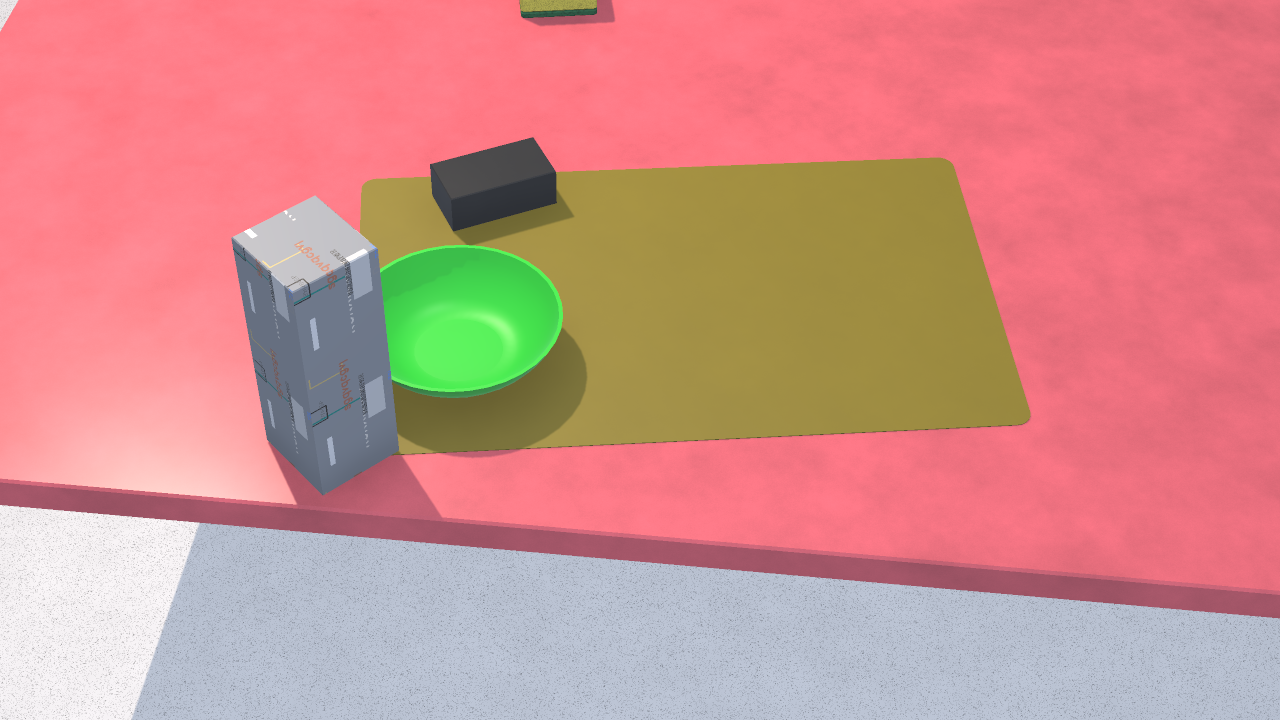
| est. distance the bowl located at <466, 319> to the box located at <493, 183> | 0.13 metres |
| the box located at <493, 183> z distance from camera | 1.55 metres |
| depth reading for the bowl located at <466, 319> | 1.48 metres |
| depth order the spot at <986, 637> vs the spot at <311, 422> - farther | the spot at <986, 637> |
